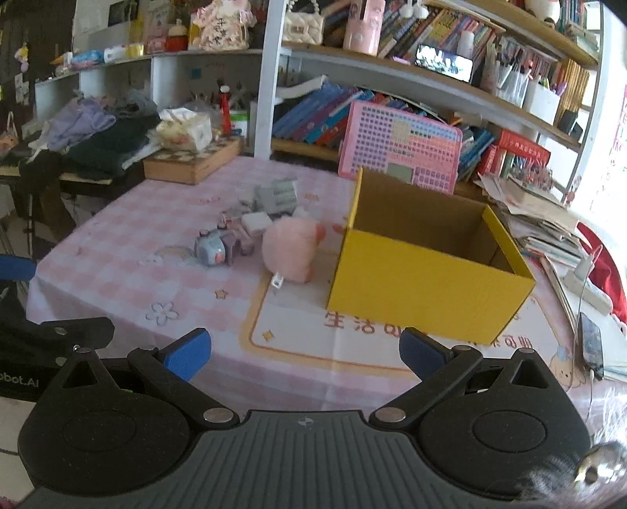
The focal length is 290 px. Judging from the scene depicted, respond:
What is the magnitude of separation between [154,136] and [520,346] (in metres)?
0.924

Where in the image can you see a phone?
(589, 344)

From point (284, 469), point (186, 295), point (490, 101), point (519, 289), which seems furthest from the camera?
point (490, 101)

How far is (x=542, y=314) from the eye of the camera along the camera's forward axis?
401 millimetres

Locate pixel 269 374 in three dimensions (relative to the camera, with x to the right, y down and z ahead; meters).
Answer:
(-0.036, 0.117, 0.286)

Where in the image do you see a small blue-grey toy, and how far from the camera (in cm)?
(211, 248), 37.5 cm

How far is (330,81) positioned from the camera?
2.746 ft

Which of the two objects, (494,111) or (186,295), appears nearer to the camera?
(186,295)

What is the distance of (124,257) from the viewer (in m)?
0.381

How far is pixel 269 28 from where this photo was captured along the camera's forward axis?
55.3cm

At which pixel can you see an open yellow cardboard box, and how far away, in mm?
(423, 297), 314 mm

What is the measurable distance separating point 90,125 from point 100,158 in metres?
0.152

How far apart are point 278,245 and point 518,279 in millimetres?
295

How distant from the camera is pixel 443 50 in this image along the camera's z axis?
1.774ft

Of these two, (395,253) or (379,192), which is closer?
(395,253)

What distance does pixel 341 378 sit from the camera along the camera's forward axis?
285mm

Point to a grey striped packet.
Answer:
[276, 194]

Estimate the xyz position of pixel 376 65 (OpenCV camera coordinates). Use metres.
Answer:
(0.204, -0.554, 0.673)

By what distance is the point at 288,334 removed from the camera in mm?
322

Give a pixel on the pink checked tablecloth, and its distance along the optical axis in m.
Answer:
[117, 242], 0.406 m

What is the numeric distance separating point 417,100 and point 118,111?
0.908 m

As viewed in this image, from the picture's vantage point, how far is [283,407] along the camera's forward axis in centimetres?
29.9

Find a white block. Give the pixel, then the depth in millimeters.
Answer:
(256, 222), 454 millimeters
